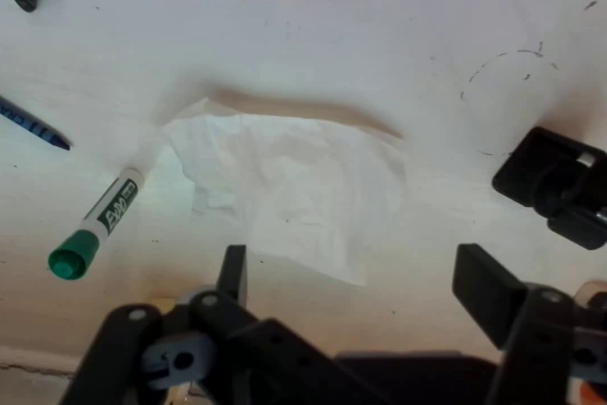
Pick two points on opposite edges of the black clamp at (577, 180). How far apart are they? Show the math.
True size ≈ 6.1 cm
Edges: (550, 228), (596, 148)
Apparent size = sqrt((596 - 550)^2 + (228 - 148)^2) = 92 px
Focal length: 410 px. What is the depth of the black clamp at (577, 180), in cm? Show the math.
Distance from the camera = focal length * true size / apparent size = 410 * 6.1 / 92 = 27.2 cm
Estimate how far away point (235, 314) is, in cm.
11.0
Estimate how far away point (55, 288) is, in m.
0.359
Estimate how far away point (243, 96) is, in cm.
29.3
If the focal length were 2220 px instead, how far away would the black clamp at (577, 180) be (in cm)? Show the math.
Distance from the camera = focal length * true size / apparent size = 2220 * 6.1 / 92 = 147.2 cm
